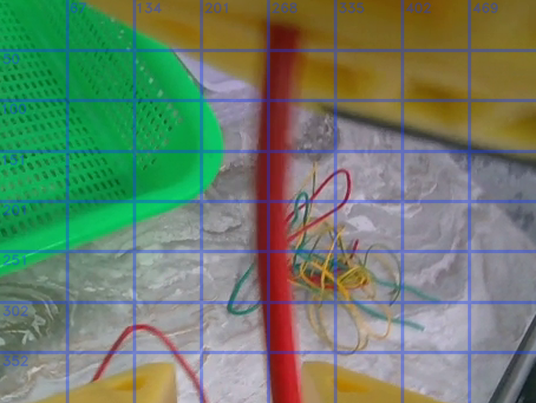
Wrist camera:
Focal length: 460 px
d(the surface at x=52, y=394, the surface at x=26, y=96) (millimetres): 250
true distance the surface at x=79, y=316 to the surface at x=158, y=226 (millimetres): 100
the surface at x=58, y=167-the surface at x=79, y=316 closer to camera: surface at x=79, y=316
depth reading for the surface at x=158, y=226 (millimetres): 384
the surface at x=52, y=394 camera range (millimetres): 281
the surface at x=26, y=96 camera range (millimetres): 387
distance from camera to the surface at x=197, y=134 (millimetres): 333
